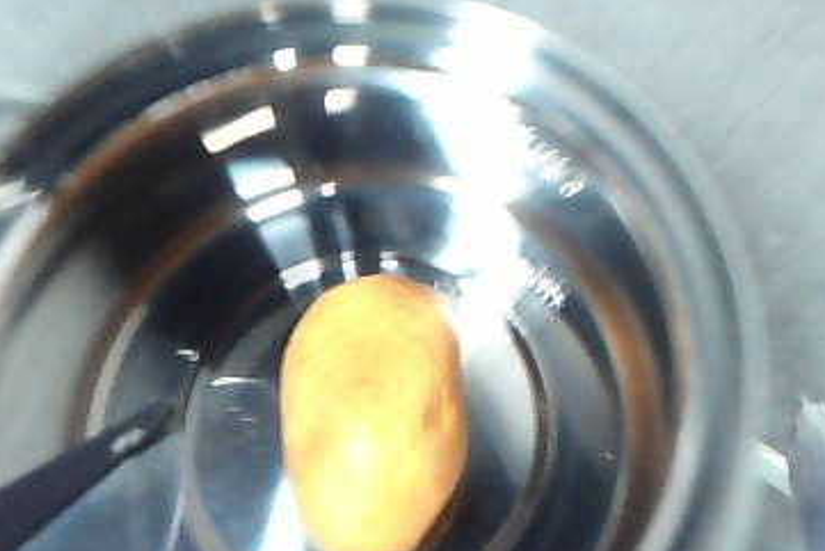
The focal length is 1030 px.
How far away from the fingertips is the potato?
A) 6.8 inches
B) 11.1 inches
C) 4.1 inches
A
